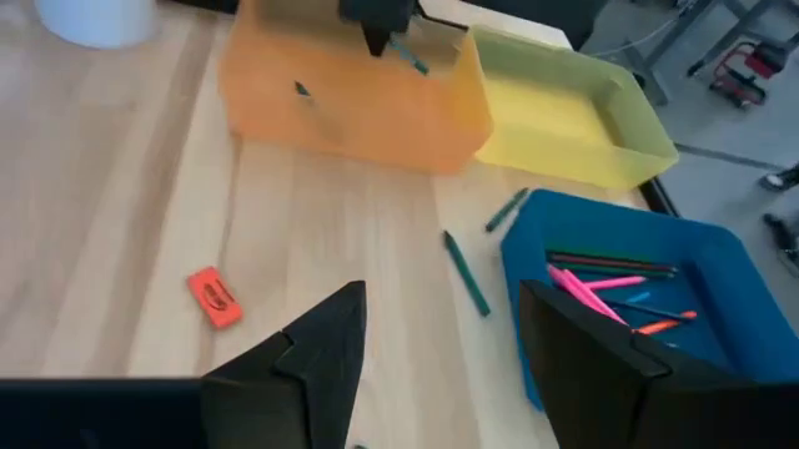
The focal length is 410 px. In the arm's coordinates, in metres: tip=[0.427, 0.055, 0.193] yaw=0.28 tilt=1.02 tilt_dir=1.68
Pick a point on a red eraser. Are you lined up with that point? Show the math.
Red eraser: pixel (215, 297)
Going straight down, the gripper lands at: (333, 428)
Gap right in the image ≈ -0.093 m
Gap up in the image ≈ 0.078 m
Image right, in the arm's axes = (cos(yaw), sin(yaw)) = (cos(0.28), sin(0.28)) = (0.961, 0.276)
Image up, in the arm's axes = (-sin(yaw), cos(yaw)) = (-0.276, 0.961)
Move = gap right × image right + gap up × image up = -0.093 × (0.961, 0.276) + 0.078 × (-0.276, 0.961) = (-0.111, 0.049) m
Goal = tip + move = (0.427, 0.055) + (-0.111, 0.049) = (0.316, 0.104) m
Length of the move = √((-0.111)² + 0.049²) = 0.121 m
Lined up (within 0.02 m)? 0.121 ≥ 0.02, so no
